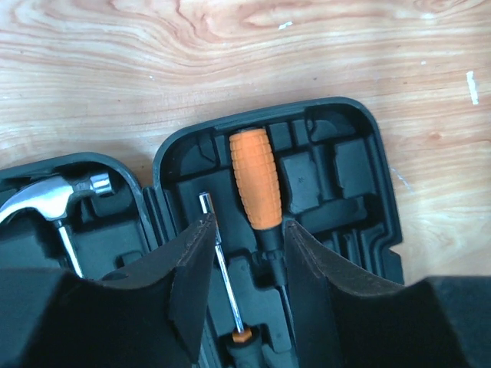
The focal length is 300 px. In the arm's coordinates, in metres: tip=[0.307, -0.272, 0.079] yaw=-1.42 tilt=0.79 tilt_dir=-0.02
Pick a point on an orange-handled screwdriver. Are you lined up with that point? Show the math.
Orange-handled screwdriver: at (255, 180)
Spot straight below the gripper: (236, 207)
Gap right in the picture: about 0.009 m
Gap up in the picture: about 0.020 m
Picture right, in the arm's axes = (cos(yaw), sin(yaw)) = (cos(-1.42), sin(-1.42)) = (0.150, -0.989)
Picture up, in the arm's axes = (-sin(yaw), cos(yaw)) = (0.989, 0.150)
Move = gap right * picture right + gap up * picture up = 0.009 * (0.150, -0.989) + 0.020 * (0.989, 0.150) = (0.021, -0.006) m
Target = tip + move = (0.307, -0.272) + (0.021, -0.006) = (0.328, -0.278) m
Length of the move = sqrt(0.021^2 + (-0.006)^2) = 0.022 m
Lined up (within 0.02 m)? 0.022 >= 0.02, so no
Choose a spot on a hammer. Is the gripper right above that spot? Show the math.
Hammer: at (54, 200)
Spot straight below the gripper: (236, 207)
Gap right in the picture: about -0.108 m
Gap up in the picture: about 0.006 m
Picture right, in the arm's axes = (cos(yaw), sin(yaw)) = (cos(-1.42), sin(-1.42)) = (0.150, -0.989)
Picture up, in the arm's axes = (-sin(yaw), cos(yaw)) = (0.989, 0.150)
Move = gap right * picture right + gap up * picture up = -0.108 * (0.150, -0.989) + 0.006 * (0.989, 0.150) = (-0.010, 0.108) m
Target = tip + move = (0.307, -0.272) + (-0.010, 0.108) = (0.297, -0.164) m
Length of the move = sqrt((-0.010)^2 + 0.108^2) = 0.108 m
Lined up (within 0.02 m)? 0.108 >= 0.02, so no
